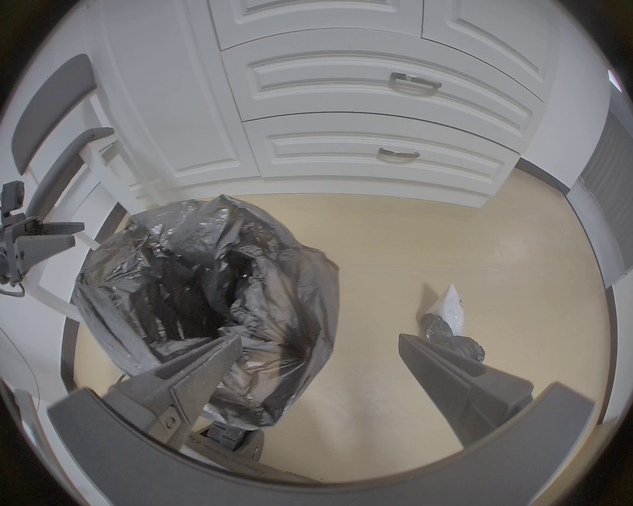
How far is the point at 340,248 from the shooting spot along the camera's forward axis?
448 mm

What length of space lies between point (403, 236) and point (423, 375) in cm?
44.6

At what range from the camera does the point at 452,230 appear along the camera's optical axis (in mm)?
451

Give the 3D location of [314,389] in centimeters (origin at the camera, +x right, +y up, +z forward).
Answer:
(-0.4, -27.3, 28.7)

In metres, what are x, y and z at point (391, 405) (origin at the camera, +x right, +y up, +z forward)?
(0.150, -0.304, 0.255)

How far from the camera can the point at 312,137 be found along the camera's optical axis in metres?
0.383

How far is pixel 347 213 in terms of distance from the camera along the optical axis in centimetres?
50.6

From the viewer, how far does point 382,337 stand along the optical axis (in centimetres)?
32.9

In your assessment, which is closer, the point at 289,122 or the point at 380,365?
the point at 380,365

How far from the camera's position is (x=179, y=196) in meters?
0.602

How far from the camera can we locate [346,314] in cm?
36.2

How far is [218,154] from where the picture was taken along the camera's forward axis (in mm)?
429

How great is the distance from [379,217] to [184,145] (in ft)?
2.119

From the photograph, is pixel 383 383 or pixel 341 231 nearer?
pixel 383 383

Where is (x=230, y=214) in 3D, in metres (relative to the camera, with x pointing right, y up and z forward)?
(-0.083, 0.037, 0.152)

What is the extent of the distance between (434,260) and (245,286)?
1.516ft

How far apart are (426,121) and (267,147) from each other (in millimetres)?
407

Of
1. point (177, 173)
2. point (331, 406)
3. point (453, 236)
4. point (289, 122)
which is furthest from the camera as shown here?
point (177, 173)

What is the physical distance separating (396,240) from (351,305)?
220 millimetres

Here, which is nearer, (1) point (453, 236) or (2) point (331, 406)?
(2) point (331, 406)

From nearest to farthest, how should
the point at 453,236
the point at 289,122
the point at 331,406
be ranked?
the point at 331,406
the point at 289,122
the point at 453,236

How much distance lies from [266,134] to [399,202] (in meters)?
0.448

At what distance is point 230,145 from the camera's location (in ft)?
1.323
